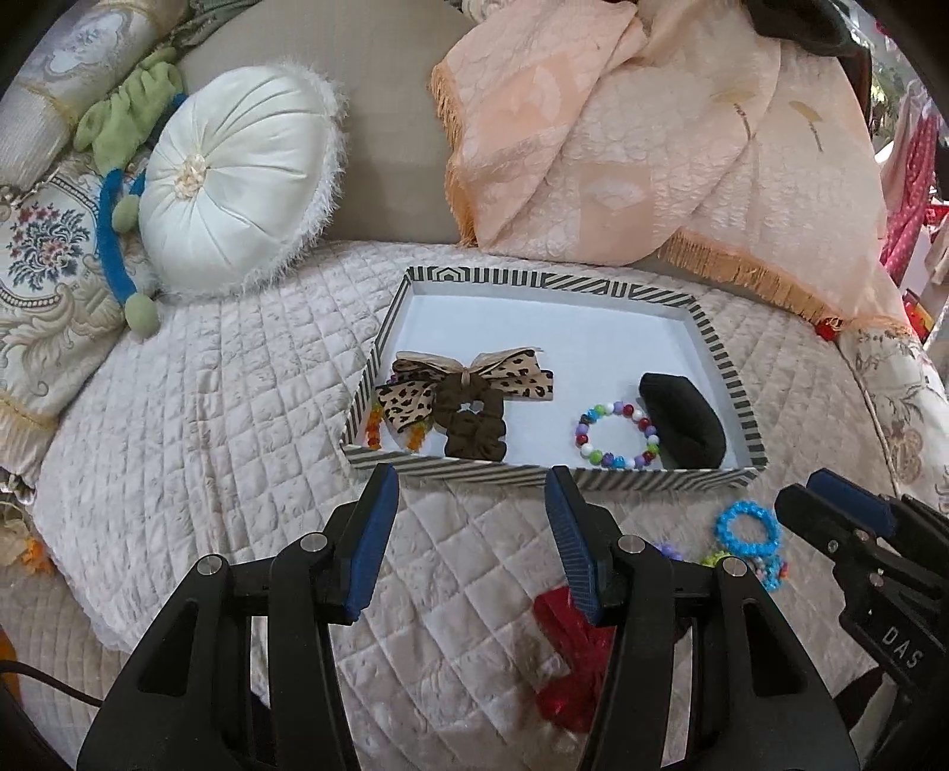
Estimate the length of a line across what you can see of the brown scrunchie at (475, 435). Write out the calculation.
True size ≈ 5.3 cm
Edges: (432, 413), (502, 419)
Size in pixels = sqrt((502 - 432)^2 + (419 - 413)^2) = 70 px
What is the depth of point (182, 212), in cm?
34.8
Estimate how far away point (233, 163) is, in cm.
33.0
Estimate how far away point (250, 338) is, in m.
0.363
